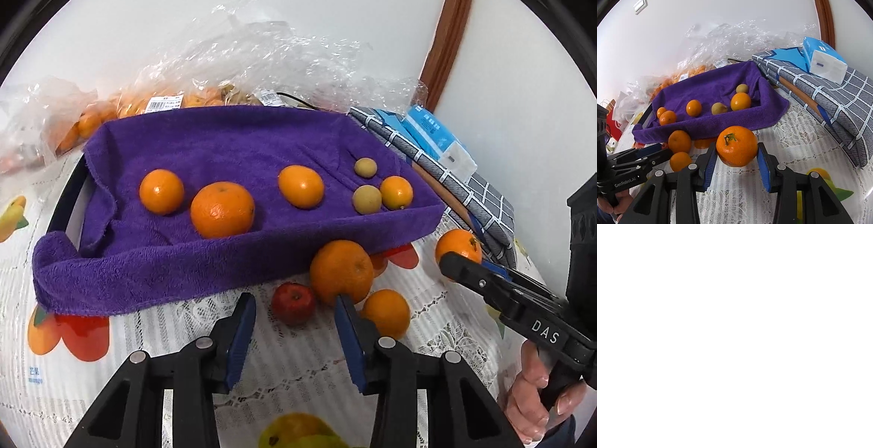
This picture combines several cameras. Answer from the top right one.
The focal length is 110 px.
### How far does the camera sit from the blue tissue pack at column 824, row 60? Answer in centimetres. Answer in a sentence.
Looking through the camera, the blue tissue pack at column 824, row 60 is about 15.6 cm away.

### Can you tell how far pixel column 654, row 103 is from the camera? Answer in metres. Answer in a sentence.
Pixel column 654, row 103 lies at roughly 0.297 m from the camera.

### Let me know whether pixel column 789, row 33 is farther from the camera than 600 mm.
No

